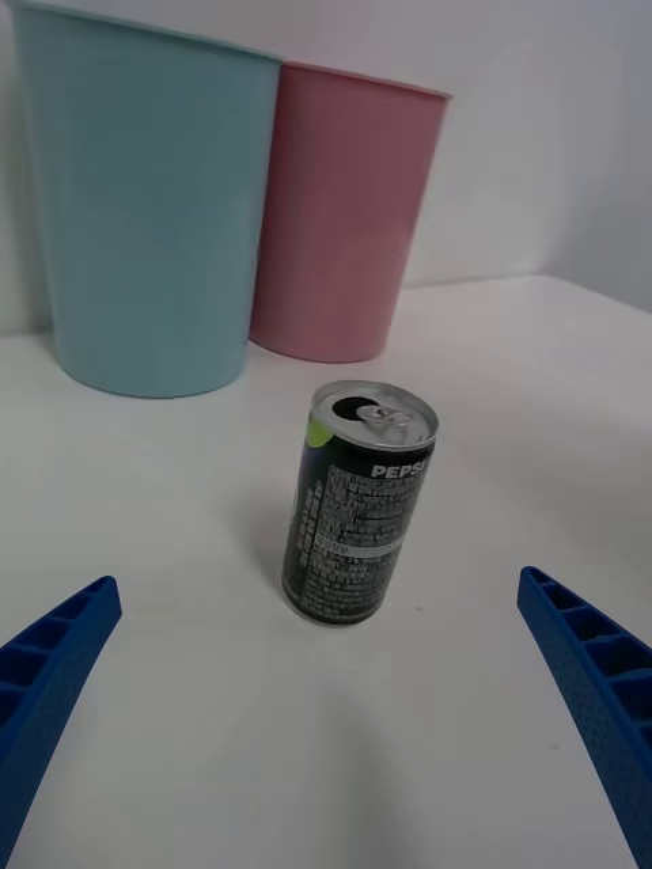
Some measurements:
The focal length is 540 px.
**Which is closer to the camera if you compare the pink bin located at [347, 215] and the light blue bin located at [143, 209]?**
the light blue bin

